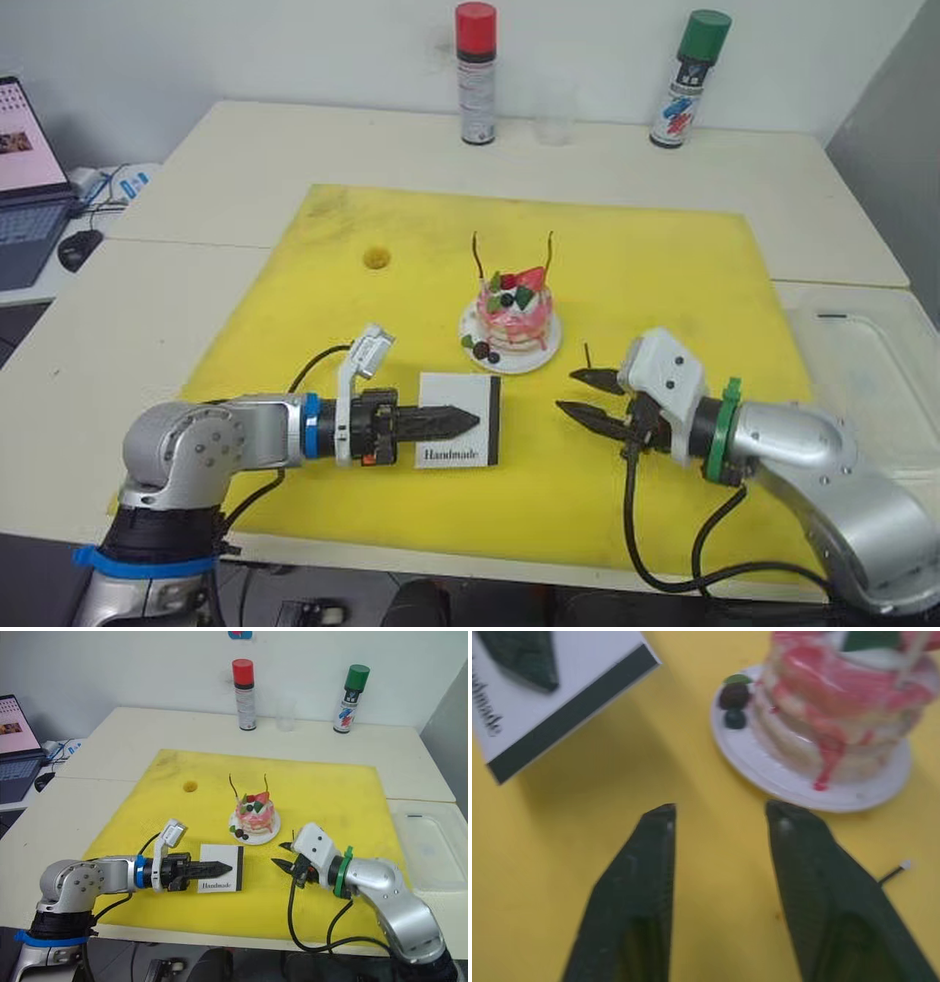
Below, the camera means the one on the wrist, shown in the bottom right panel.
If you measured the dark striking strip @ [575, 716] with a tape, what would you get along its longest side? 8.1 centimetres
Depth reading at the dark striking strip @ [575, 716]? 13.0 centimetres
